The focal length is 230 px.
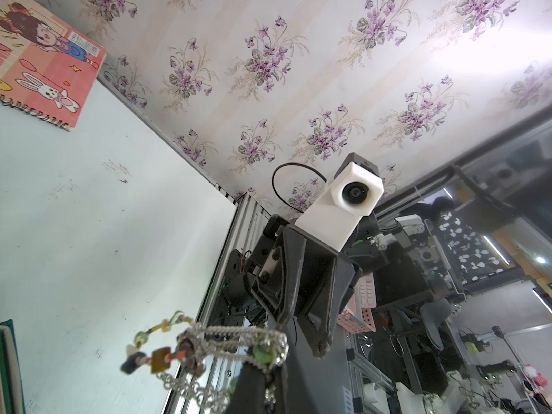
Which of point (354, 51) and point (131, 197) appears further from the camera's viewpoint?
point (354, 51)

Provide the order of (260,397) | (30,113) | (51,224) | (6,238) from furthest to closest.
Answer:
(30,113) > (51,224) > (6,238) > (260,397)

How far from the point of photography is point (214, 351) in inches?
3.46

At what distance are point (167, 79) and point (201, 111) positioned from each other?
0.346 ft

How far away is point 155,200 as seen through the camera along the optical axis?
1.523 ft

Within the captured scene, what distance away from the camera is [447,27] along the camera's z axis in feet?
1.575

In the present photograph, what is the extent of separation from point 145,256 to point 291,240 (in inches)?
12.30

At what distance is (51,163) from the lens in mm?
351

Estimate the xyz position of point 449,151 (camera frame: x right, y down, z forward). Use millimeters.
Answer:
(452, -135, 613)

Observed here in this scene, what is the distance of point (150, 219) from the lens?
436 millimetres

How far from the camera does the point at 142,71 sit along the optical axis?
57.3cm

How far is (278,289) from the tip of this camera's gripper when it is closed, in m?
0.098

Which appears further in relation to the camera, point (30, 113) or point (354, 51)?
point (354, 51)

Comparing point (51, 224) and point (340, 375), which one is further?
point (340, 375)

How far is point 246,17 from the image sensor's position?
50.2 centimetres

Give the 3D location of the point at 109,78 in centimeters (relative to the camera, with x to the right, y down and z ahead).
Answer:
(-42.8, -30.9, 58.5)

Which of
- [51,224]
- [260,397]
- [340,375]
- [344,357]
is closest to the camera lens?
[260,397]

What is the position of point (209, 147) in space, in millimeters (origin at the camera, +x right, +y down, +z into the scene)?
(-193, -161, 669)

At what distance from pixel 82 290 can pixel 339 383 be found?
2.053 ft

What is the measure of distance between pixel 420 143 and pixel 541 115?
0.241m

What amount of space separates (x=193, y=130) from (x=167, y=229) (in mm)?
310

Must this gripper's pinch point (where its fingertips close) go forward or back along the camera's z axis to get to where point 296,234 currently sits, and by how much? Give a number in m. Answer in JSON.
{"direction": "forward", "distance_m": 0.108}

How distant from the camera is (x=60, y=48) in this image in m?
0.456

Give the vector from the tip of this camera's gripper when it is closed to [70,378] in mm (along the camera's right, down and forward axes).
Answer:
(-232, 133, 166)

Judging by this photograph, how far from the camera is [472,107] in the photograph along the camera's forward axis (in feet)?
1.810

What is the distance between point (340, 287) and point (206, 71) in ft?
1.886

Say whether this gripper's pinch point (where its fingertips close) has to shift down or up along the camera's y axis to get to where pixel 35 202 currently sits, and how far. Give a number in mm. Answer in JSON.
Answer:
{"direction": "up", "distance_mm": 55}
